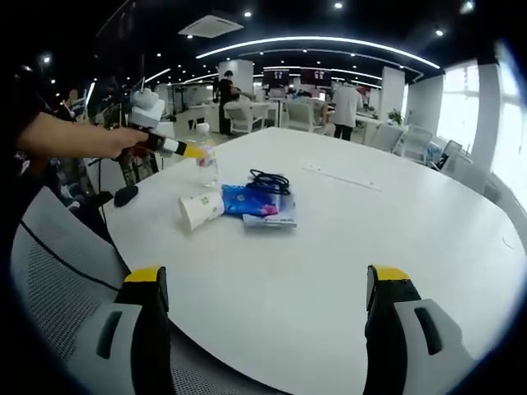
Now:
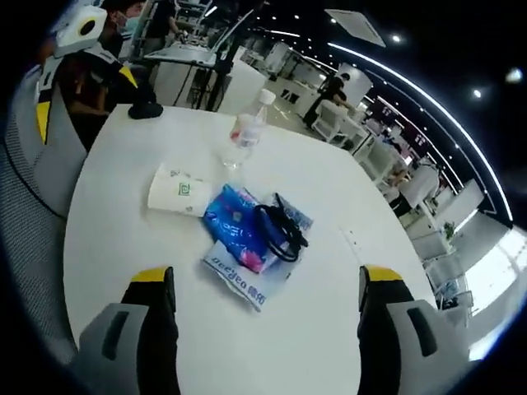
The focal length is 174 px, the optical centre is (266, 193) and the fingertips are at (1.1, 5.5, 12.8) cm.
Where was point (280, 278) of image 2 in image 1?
[290, 208]
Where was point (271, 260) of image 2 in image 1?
[277, 200]
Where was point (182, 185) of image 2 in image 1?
[202, 199]
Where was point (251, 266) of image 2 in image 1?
[270, 211]
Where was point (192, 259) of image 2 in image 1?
[238, 232]
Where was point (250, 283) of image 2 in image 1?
[278, 218]
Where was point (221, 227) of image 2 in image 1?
[238, 208]
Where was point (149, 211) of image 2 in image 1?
[192, 232]
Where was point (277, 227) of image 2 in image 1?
[266, 182]
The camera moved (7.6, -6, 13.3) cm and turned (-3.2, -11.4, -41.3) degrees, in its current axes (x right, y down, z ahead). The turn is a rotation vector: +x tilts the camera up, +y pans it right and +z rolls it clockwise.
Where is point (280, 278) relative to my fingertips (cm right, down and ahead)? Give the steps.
Match in image 1: (290, 208)
Lens distortion: too large to triangulate
Depth: about 23.5 cm
Right of the camera: about 2.1 cm
Down from the camera: about 12.6 cm
From the fingertips = (right, down, depth) - fingertips = (2.1, 12.6, 23.5) - (1.1, 5.5, 12.8) = (1.0, 7.1, 10.7) cm
Is that point where the fingertips would close? no
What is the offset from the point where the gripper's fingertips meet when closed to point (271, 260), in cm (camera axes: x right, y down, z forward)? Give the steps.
Match in image 1: (277, 200)
Lens distortion: too large to triangulate
Depth: about 23.4 cm
Right of the camera: about 0.7 cm
Down from the camera: about 9.5 cm
From the fingertips = (right, down, depth) - fingertips = (0.7, 9.5, 23.4) - (1.1, 5.5, 12.8) = (-0.4, 4.0, 10.6) cm
Is that point where the fingertips would close? no
